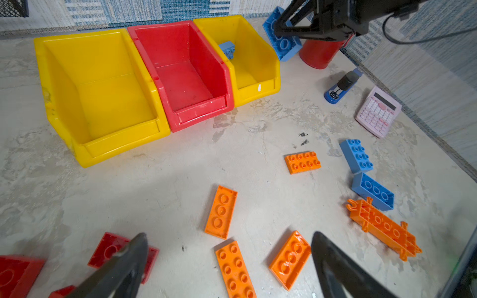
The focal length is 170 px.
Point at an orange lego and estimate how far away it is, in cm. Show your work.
Pixel: (289, 262)
Opposite edges: (278, 280), (305, 240)
Size in pixels = sqrt((305 - 278)^2 + (280 - 240)^2) = 48 px
Actual size: about 6.4 cm
Depth = focal length * actual size / size in pixels = 170 * 6.4 / 48 = 22.7 cm
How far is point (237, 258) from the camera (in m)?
0.221
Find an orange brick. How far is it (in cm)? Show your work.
Pixel: (217, 227)
Opposite edges: (211, 209), (232, 215)
Size in pixels = sqrt((232 - 211)^2 + (215 - 209)^2) = 22 px
Actual size: about 3.2 cm
Depth = focal length * actual size / size in pixels = 170 * 3.2 / 22 = 24.7 cm
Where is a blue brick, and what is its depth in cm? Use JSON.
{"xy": [366, 187], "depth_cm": 29.9}
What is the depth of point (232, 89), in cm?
29.6
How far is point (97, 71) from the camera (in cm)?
29.8
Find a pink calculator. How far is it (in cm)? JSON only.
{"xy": [380, 110], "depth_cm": 42.6}
